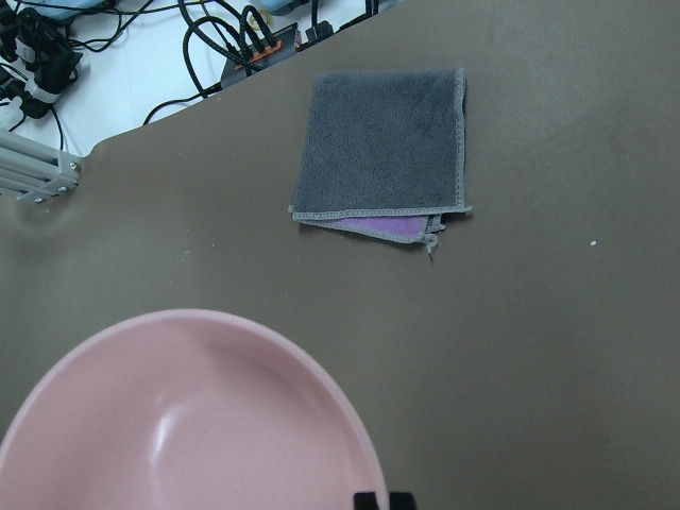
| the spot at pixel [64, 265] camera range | 0.488m |
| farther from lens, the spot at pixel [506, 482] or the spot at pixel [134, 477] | the spot at pixel [506, 482] |
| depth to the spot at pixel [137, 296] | 0.446m |
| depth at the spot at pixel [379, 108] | 0.370m |
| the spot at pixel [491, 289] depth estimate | 0.330m |
